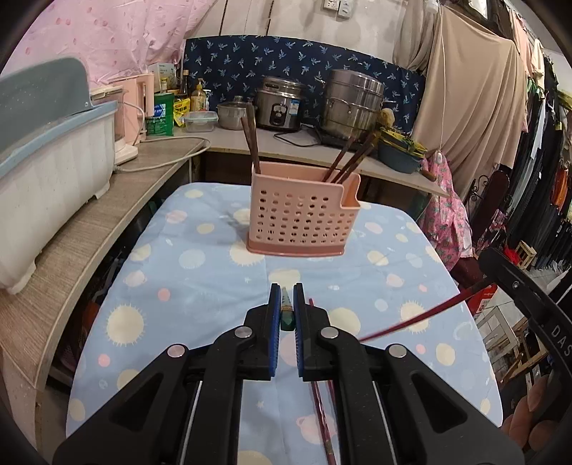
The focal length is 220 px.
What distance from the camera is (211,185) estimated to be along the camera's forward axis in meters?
0.550

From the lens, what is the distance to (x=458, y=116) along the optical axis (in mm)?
895

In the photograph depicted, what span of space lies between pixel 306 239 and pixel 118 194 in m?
0.386

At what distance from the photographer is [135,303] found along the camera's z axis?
0.254 metres

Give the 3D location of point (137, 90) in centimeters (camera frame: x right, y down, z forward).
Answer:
(-46.9, -44.4, 46.4)

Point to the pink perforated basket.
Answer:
(300,218)

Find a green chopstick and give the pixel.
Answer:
[286,317]

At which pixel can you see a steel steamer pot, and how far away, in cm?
[354,104], 78.2 cm

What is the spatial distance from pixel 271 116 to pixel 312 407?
1.023 meters

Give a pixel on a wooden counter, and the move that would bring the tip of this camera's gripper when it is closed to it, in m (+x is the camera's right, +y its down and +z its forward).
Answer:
(107, 215), offset (-0.320, -0.064, 0.166)

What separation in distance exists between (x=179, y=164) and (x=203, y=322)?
41.2 cm

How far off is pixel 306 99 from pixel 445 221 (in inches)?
39.65

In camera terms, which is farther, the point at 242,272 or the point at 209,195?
the point at 209,195

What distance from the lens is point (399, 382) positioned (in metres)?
0.047

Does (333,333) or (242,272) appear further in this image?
(242,272)

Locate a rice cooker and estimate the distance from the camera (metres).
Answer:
[279, 107], 0.879 metres

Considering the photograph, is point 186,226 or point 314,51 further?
point 314,51

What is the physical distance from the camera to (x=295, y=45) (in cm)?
87.8

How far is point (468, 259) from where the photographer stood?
949 millimetres

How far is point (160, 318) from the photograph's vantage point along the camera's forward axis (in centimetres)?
24.9

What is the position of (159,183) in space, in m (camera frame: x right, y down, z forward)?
(-0.280, -0.107, 0.419)

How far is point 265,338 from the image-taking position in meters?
0.077
